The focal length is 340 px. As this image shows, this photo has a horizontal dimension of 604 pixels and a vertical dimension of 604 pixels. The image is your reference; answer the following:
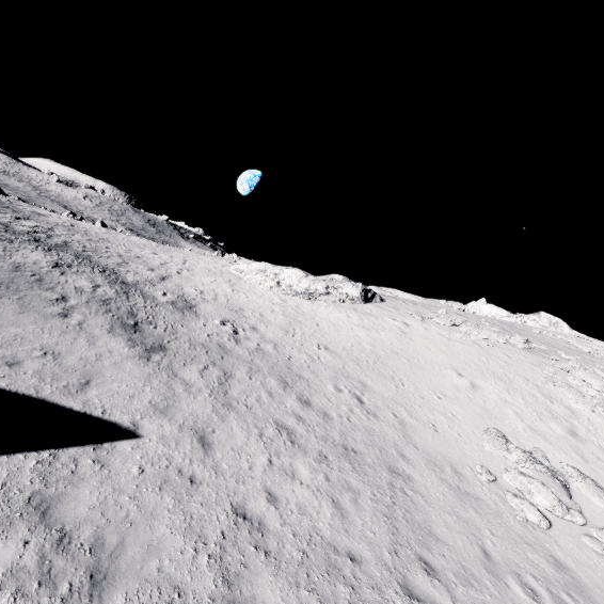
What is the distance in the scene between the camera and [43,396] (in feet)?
29.8

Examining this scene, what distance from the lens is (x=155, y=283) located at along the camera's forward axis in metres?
22.7

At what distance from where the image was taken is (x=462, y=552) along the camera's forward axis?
31.2 ft

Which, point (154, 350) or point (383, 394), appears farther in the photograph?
point (383, 394)

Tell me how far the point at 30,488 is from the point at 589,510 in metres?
17.2

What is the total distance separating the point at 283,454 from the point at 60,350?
26.4 ft

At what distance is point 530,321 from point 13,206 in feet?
188

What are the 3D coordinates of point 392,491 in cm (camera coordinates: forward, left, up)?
(1093, -278, -586)

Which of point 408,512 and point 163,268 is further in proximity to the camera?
point 163,268

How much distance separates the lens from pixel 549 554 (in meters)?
10.5

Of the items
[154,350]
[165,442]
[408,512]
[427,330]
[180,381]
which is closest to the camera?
[165,442]

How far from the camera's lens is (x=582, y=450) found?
16394 mm

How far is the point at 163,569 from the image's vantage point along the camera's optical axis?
20.8 ft

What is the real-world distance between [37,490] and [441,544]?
31.8 ft

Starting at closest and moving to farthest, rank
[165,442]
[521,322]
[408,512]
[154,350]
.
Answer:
[165,442] < [408,512] < [154,350] < [521,322]

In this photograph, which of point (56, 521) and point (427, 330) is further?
point (427, 330)

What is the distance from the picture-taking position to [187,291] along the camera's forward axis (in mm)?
23517

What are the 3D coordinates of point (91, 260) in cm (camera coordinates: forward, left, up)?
(2200, 1385, 270)

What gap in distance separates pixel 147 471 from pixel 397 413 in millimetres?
11008

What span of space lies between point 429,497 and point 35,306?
51.5 feet

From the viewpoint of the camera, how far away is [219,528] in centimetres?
760

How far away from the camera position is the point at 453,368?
21.9 meters

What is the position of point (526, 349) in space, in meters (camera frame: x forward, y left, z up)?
(27.18, -17.45, -3.67)
